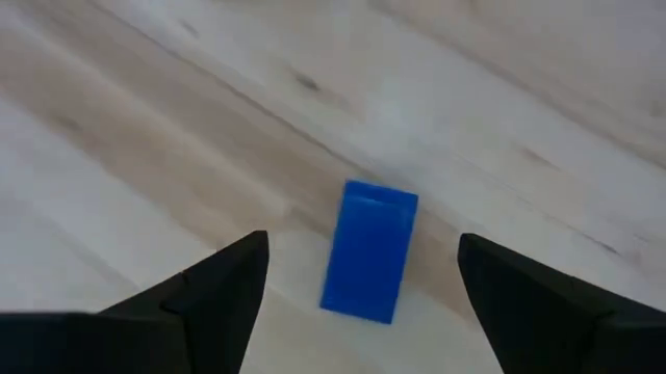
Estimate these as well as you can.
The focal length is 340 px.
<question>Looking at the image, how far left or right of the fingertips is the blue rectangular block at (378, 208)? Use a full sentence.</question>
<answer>Measured sideways from the fingers, the position of the blue rectangular block is 1.0 cm to the right.</answer>
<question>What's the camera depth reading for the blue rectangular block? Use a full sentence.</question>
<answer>The range from the camera to the blue rectangular block is 16.1 cm.</answer>
